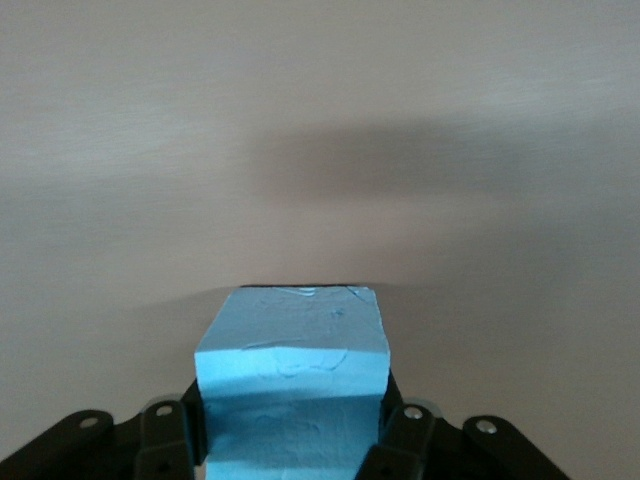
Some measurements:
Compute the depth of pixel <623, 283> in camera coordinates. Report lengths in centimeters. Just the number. 17.8
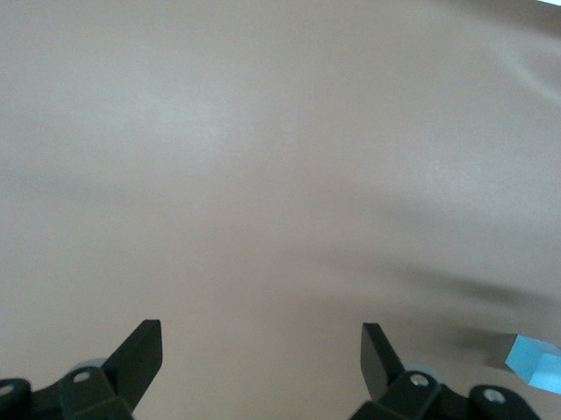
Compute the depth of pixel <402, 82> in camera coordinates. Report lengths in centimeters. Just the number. 52.9
